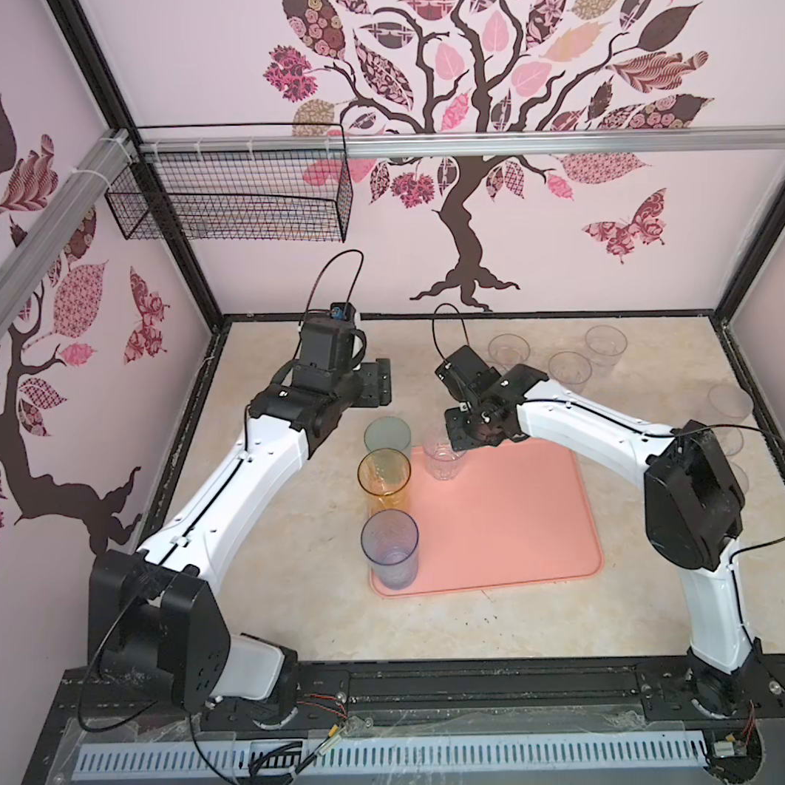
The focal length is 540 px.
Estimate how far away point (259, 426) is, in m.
0.55
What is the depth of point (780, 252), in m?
1.10
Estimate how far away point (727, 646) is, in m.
0.62
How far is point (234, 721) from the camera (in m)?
0.73
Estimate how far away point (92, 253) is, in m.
0.84
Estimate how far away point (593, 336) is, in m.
1.10
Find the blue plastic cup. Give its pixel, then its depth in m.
(389, 535), 0.808 m
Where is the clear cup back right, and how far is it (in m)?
(602, 347), 1.127 m
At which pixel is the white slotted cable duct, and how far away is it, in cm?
(230, 754), 71.7 cm
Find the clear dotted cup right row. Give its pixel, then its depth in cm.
(731, 402), 100.7 cm
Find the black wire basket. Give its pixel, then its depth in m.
(180, 183), 0.961 m
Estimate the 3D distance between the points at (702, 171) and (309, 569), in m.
1.02
